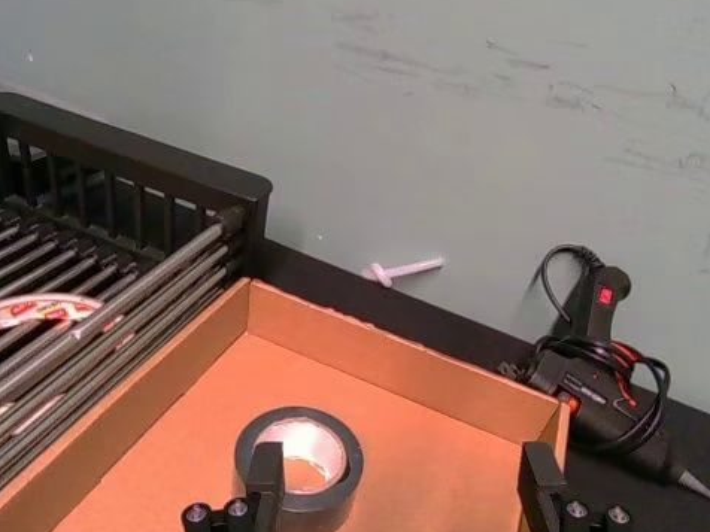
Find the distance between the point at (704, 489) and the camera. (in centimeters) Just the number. 31.2
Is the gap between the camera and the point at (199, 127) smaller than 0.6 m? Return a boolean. true
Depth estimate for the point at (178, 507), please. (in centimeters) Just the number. 26.6
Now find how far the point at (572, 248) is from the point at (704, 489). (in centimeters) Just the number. 16.1
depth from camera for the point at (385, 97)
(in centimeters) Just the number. 39.2
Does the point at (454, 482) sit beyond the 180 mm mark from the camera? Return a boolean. true
